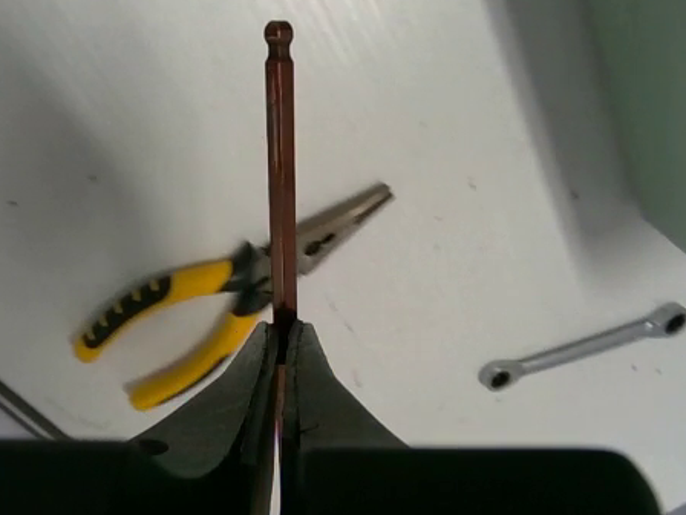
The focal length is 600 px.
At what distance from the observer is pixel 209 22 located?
0.233m

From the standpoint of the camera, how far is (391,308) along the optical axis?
0.326 metres

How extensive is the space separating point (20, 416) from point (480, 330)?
0.829 ft

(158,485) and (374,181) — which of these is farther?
(374,181)

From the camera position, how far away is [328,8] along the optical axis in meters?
0.243

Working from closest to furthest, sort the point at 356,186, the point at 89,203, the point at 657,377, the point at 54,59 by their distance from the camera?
the point at 54,59 → the point at 89,203 → the point at 356,186 → the point at 657,377

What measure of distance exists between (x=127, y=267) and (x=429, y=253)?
15.1cm

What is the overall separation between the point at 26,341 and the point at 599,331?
327 millimetres

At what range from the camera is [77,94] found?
0.232 meters

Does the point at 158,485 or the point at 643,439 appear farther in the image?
the point at 643,439

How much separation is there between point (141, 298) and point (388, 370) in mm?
148

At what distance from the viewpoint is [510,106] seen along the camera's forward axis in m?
0.287

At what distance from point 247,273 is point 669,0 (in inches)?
7.65

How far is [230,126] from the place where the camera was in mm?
255

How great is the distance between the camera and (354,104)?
266 mm

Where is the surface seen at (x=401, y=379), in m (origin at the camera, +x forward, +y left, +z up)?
(0.353, -0.034, -0.071)

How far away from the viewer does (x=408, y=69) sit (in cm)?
26.5

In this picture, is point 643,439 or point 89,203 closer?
point 89,203

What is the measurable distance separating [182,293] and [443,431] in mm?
202

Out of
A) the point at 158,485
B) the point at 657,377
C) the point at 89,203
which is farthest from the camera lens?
the point at 657,377

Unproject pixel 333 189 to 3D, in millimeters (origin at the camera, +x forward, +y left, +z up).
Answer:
(282, 5, 32)

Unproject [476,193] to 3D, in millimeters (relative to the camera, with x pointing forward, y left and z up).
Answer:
(306, -67, 32)

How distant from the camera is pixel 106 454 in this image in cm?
3.3
